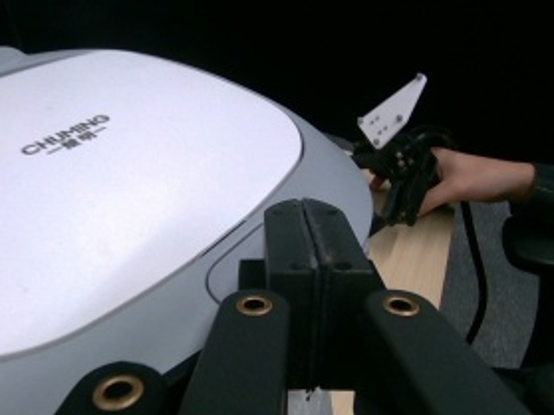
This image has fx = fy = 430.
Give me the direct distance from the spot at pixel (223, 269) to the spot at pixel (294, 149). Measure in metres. Straight line: 0.084 m.
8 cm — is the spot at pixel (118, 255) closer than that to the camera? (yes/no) No
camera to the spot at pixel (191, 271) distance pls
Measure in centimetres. I'd say 11.5 cm.
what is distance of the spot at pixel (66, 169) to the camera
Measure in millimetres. Roughly 153 mm.
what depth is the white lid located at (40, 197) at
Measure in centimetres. 14.1 cm, roughly.
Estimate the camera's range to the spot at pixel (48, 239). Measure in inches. Its depth is about 5.0 in.
